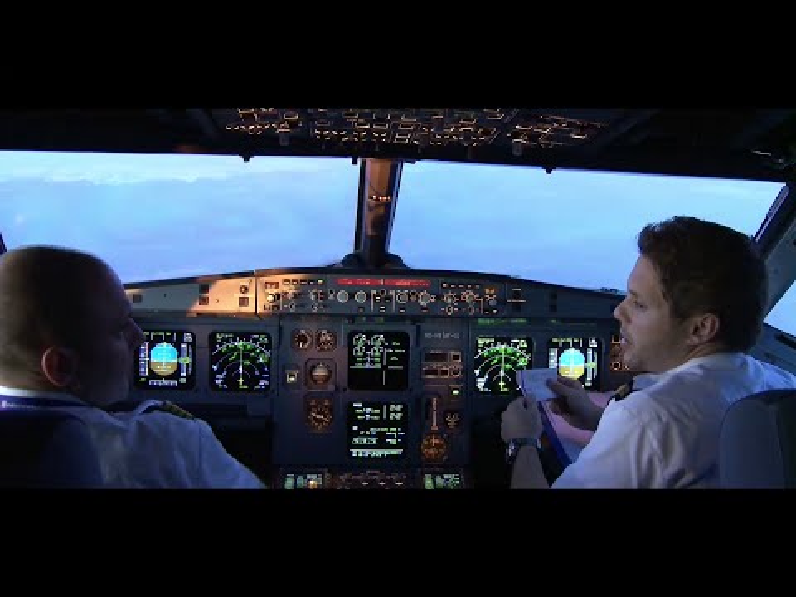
The depth of the main instrument panel seen at x=365, y=367 is 3.73 meters.
